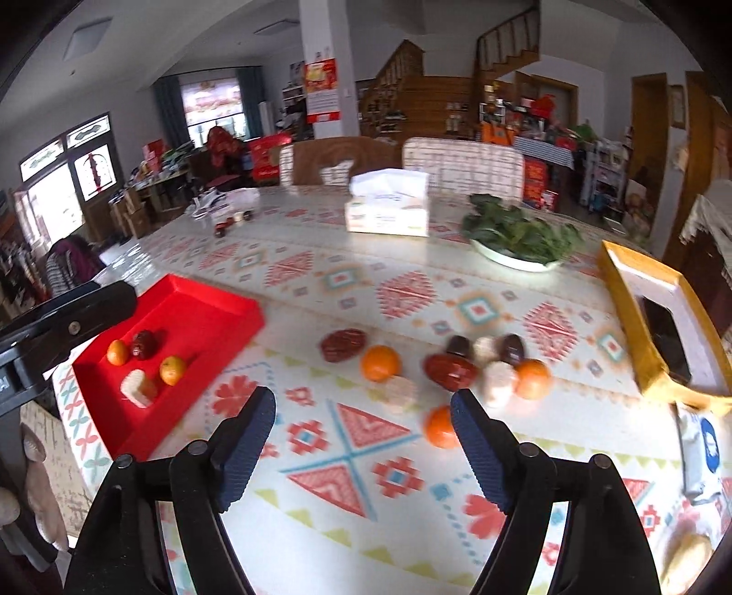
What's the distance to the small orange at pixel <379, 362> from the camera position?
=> It's about 23.2 centimetres away.
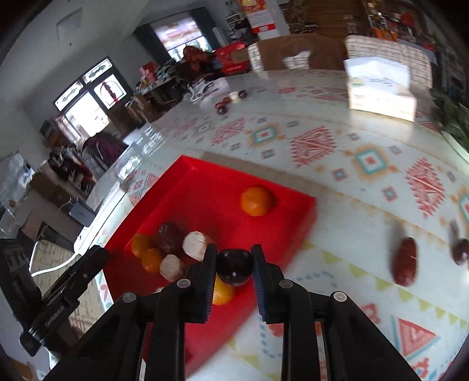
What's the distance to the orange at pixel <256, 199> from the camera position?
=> It's about 18.5 centimetres away.
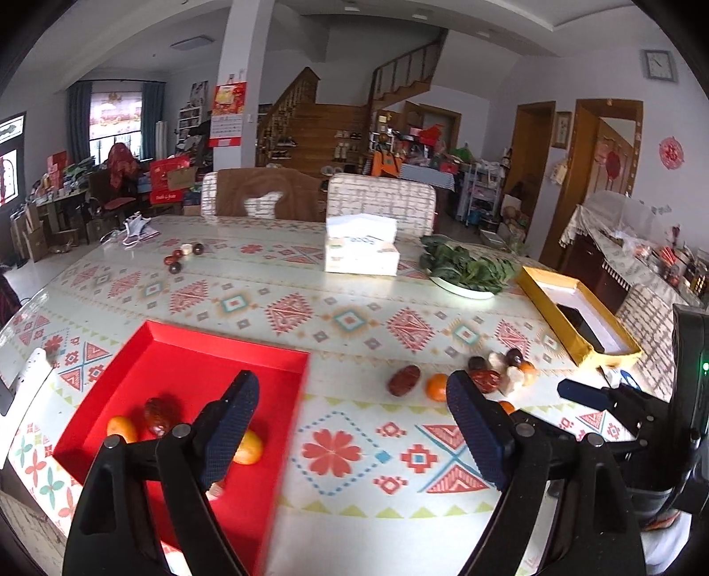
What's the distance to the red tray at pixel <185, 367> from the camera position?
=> It's about 27.9 centimetres away.
